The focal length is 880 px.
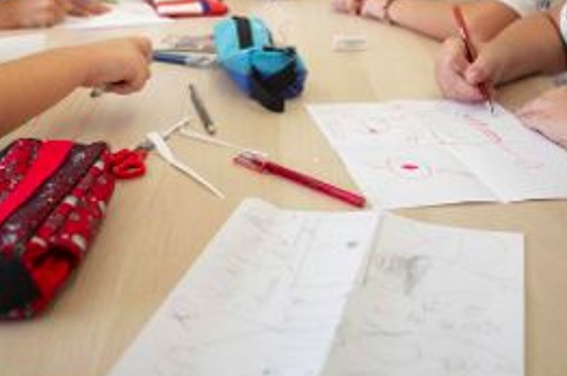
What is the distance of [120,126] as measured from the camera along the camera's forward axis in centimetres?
103

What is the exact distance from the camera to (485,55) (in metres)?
1.19

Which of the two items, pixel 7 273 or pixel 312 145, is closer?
pixel 7 273

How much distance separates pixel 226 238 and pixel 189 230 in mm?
40

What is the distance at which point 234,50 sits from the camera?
3.94ft

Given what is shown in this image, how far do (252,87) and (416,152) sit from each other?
26 centimetres

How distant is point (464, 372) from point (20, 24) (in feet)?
4.10

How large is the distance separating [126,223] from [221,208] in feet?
0.29

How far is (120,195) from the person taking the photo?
0.83 meters

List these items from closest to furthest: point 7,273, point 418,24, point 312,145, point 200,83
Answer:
point 7,273 → point 312,145 → point 200,83 → point 418,24

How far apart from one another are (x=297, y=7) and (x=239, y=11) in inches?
5.1

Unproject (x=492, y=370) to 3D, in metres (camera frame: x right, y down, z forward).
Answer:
(0.13, 0.11, 0.58)

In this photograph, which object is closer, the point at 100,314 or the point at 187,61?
the point at 100,314

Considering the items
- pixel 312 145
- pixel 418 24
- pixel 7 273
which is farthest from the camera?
pixel 418 24

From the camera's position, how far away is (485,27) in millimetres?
1425

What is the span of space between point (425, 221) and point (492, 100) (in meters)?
0.41

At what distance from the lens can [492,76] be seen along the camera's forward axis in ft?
3.86

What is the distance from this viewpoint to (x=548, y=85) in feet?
4.09

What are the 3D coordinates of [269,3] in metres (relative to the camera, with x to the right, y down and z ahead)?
(-0.03, -0.40, 1.87)

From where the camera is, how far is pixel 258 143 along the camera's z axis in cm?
98

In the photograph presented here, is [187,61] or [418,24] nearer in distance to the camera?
[187,61]

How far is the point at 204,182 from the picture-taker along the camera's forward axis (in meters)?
0.87

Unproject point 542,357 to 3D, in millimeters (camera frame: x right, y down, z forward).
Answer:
(165, 107, 595)
